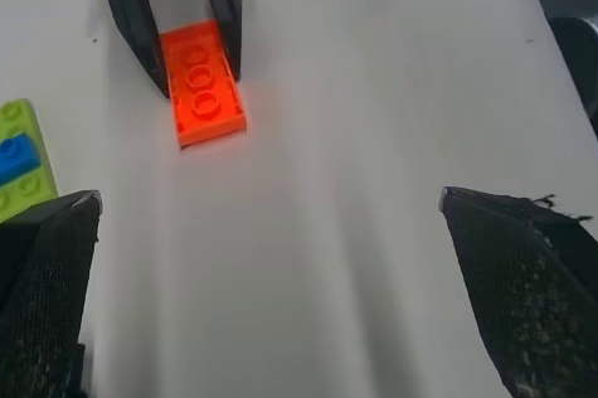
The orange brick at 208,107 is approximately three centimetres in width.
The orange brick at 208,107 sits twenty-two centimetres from the camera.
